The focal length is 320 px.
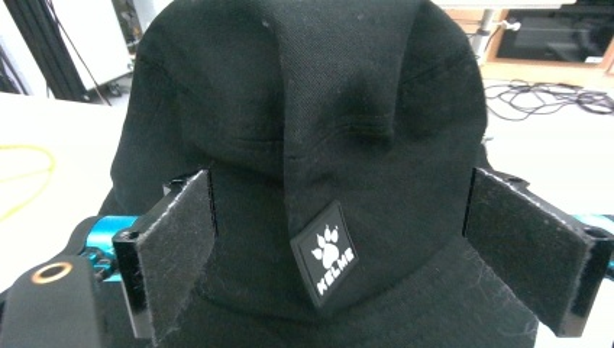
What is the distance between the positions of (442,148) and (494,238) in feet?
0.28

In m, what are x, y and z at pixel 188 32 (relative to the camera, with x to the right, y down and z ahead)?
(-0.050, -0.060, 0.133)

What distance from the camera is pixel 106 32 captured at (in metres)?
1.98

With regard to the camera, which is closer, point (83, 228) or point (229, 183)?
point (83, 228)

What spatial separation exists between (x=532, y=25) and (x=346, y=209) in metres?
2.46

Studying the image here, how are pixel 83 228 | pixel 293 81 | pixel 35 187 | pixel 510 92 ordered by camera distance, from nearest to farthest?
1. pixel 83 228
2. pixel 293 81
3. pixel 35 187
4. pixel 510 92

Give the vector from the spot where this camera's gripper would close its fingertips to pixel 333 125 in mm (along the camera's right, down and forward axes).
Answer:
(1, -27, 6)

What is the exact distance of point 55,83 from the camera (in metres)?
1.12

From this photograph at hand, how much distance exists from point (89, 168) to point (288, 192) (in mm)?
278

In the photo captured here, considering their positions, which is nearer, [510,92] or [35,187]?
[35,187]

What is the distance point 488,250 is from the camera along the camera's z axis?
93mm

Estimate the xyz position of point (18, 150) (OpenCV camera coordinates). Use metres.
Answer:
(-0.304, -0.026, 0.329)

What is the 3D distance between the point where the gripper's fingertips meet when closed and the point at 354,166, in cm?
3.5

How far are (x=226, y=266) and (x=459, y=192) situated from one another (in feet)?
0.42

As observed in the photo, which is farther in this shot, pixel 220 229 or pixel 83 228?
pixel 220 229

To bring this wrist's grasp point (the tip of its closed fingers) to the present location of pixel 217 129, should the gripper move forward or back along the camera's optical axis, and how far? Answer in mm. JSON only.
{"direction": "forward", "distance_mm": 24}

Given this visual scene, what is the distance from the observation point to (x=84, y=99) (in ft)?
3.89

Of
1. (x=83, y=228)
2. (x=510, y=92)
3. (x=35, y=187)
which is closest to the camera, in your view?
(x=83, y=228)

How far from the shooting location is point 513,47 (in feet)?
6.70

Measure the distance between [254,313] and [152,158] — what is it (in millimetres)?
92

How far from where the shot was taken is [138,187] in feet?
0.54

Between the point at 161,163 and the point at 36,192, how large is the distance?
0.20 m

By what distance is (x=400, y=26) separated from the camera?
0.402 feet

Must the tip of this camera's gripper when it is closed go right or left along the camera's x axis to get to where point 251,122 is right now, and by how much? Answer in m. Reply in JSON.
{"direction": "left", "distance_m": 0.031}

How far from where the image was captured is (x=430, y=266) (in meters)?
0.16

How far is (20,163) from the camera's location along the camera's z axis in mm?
308

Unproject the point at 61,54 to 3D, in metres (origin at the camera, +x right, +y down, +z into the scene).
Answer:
(-0.859, -0.423, 1.095)
